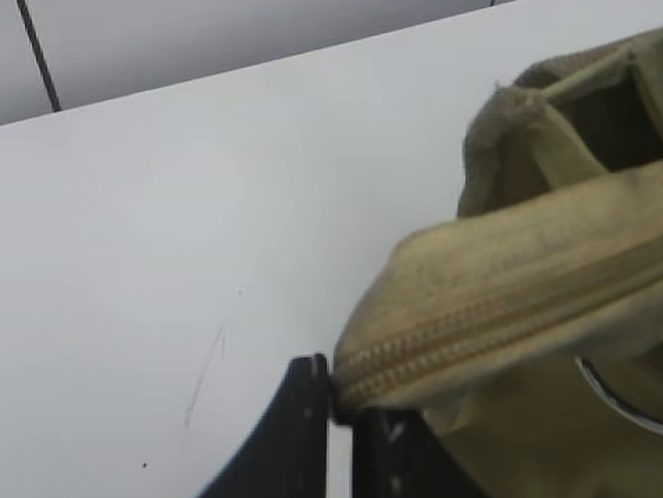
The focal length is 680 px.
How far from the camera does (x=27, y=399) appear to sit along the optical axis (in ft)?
1.042

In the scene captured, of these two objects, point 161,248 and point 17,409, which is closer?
point 17,409

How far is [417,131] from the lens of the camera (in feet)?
1.465

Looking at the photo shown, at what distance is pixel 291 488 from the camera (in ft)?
0.257

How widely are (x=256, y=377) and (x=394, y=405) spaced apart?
0.235m

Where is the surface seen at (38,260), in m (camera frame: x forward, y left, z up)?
(0.370, 0.158, -0.006)

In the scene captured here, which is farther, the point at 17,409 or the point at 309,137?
the point at 309,137

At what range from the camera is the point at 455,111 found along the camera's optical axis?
460mm

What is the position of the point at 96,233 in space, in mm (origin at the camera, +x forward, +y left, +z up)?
(384, 132, 9)

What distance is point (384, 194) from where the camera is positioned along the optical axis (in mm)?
408

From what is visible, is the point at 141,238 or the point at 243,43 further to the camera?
the point at 243,43

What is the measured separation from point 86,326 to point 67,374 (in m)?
0.028

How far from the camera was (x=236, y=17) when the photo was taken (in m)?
0.489

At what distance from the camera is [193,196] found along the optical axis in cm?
40.4

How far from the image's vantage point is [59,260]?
371 millimetres

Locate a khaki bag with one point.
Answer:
(535,273)

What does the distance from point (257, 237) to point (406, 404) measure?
29.1cm

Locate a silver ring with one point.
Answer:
(634, 413)

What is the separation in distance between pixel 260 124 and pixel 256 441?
376 mm
